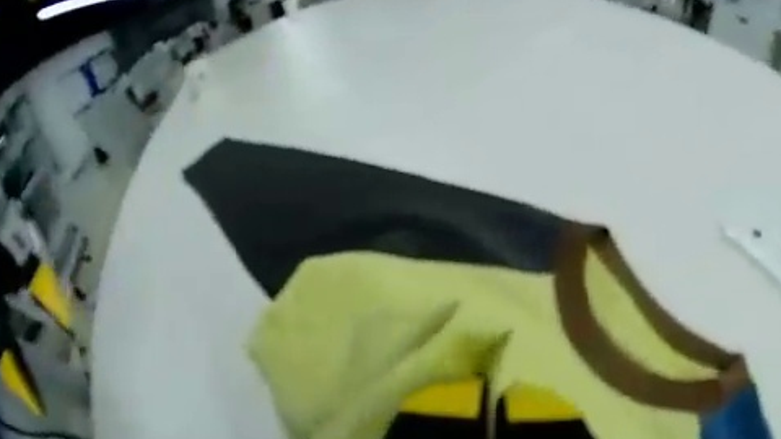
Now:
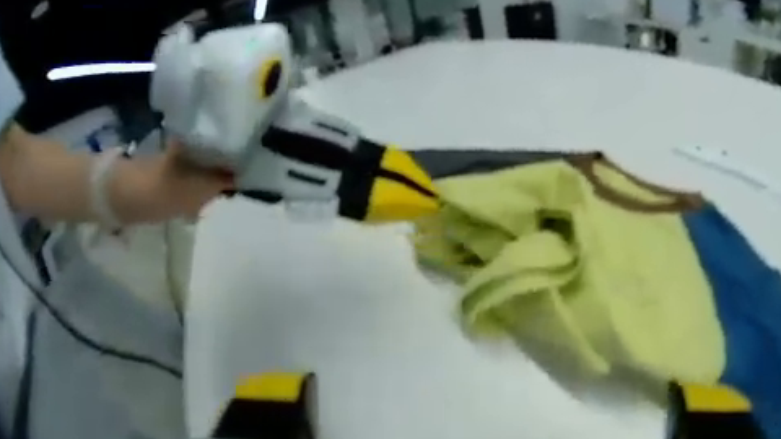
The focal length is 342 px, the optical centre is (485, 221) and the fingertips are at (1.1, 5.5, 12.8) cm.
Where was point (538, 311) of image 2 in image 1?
out of view
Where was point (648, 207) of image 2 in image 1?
[653, 386]
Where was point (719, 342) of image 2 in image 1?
out of view
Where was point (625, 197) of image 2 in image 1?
[621, 355]
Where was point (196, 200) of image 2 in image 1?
out of view
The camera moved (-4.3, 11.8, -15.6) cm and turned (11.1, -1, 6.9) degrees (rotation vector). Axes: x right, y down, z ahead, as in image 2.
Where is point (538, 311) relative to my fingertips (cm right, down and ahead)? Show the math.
In image 1: out of view, so can't triangulate
Depth by eye: about 19.1 cm
Right of the camera: about 3.1 cm
Down from the camera: about 5.2 cm
From the fingertips = (right, down, depth) - fingertips = (3.1, 5.2, 19.1) - (1.1, 5.5, 12.8) = (2.0, -0.3, 6.3) cm
Between the fingers? no
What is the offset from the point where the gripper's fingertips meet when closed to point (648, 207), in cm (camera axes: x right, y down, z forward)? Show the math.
In image 1: (653, 386)
Lens distortion: too large to triangulate
Depth by eye: about 28.4 cm
Right of the camera: about 14.7 cm
Down from the camera: about -1.3 cm
From the fingertips = (right, down, depth) - fingertips = (14.7, -1.3, 28.4) - (1.1, 5.5, 12.8) = (13.6, -6.8, 15.6) cm
Between the fingers? no
